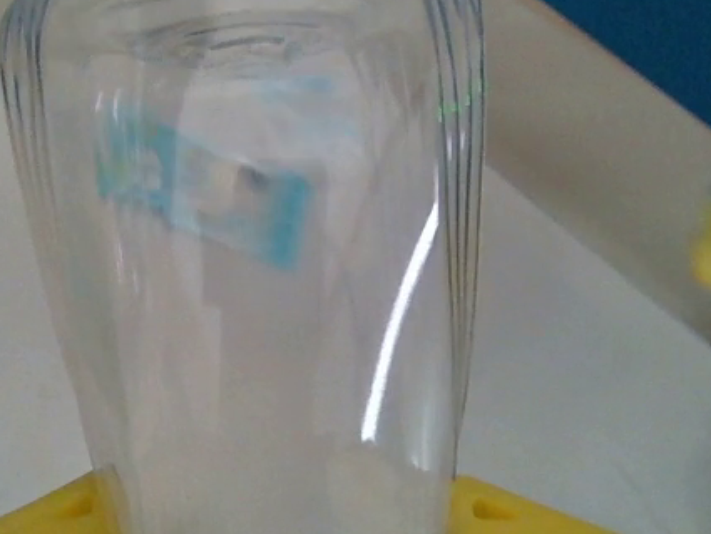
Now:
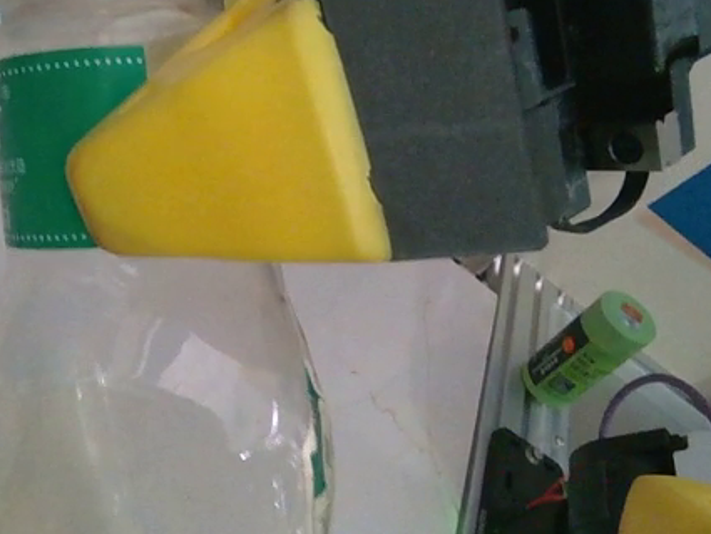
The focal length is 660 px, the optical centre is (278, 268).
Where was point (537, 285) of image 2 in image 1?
out of view
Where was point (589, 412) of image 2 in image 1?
out of view
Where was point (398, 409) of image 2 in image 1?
[678, 530]
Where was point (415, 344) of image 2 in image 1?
[702, 467]
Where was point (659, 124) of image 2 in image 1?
out of view
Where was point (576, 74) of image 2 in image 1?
out of view
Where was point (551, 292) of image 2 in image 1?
out of view
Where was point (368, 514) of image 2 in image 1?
out of view
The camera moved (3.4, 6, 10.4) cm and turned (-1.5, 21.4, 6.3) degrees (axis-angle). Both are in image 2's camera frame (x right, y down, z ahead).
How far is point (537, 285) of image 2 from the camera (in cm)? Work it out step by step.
In image 1: out of view, so can't triangulate
Depth ~ 65.4 cm
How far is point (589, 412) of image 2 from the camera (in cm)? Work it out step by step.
In image 1: out of view, so can't triangulate
Depth ~ 59.6 cm
